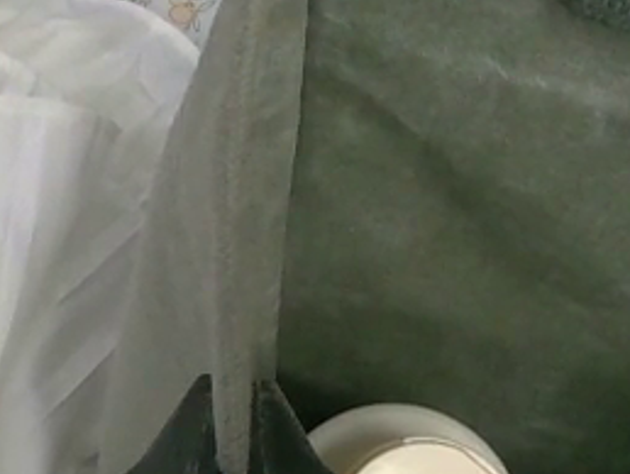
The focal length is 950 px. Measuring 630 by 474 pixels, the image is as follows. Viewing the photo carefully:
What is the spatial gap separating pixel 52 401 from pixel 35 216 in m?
0.07

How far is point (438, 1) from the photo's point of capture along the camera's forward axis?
15.5 cm

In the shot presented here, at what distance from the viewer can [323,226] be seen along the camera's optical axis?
0.21 metres

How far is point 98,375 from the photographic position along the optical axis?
33.6 centimetres

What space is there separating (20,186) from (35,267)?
0.03 metres

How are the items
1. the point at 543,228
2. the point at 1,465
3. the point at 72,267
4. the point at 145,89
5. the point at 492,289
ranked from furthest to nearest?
1. the point at 145,89
2. the point at 72,267
3. the point at 1,465
4. the point at 492,289
5. the point at 543,228

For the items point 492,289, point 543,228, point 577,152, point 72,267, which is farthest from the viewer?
point 72,267

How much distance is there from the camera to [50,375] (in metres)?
0.33

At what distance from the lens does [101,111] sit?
37.4 centimetres

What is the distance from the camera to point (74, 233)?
346mm

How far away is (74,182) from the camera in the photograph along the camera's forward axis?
1.136ft

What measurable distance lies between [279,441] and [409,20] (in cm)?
7.8

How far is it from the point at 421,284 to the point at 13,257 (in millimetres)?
160

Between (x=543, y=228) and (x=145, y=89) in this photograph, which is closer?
(x=543, y=228)

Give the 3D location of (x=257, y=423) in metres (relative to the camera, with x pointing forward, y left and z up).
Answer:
(0.122, 0.008, -0.024)

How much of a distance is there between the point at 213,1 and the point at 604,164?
0.907 feet

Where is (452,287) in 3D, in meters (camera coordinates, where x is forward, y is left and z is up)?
(0.230, -0.033, -0.012)

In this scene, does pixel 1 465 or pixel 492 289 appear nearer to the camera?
pixel 492 289

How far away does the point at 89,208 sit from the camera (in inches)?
13.98

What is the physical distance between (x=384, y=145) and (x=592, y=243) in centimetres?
5.1

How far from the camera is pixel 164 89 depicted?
1.273 ft

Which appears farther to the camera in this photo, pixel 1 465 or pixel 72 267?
pixel 72 267

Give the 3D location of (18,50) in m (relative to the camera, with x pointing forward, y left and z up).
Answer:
(0.385, 0.122, 0.077)
